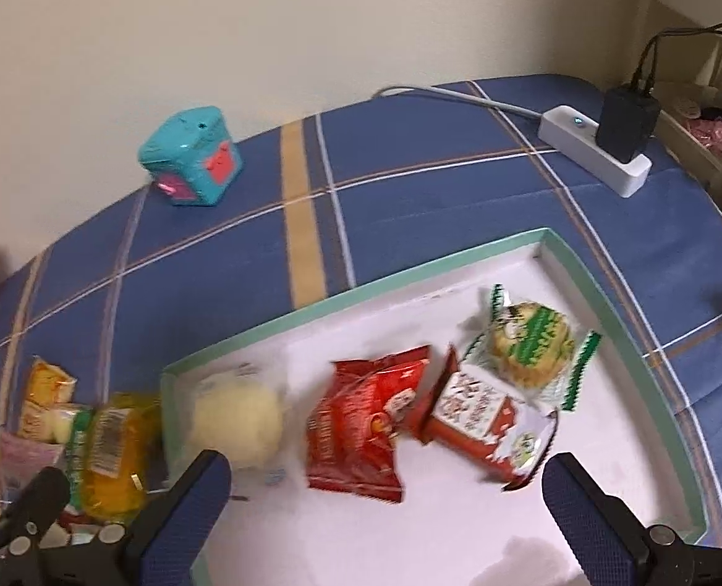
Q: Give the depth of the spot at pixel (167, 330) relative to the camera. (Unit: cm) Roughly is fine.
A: 29 centimeters
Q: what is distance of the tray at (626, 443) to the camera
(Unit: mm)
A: 179 millimeters
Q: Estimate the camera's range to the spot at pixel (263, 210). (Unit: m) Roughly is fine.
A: 0.35 meters
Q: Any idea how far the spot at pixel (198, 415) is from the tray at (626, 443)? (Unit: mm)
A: 263 millimeters
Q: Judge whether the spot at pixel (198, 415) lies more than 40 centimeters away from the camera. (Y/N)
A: N
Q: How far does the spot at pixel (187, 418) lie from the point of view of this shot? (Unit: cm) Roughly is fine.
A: 21 centimeters
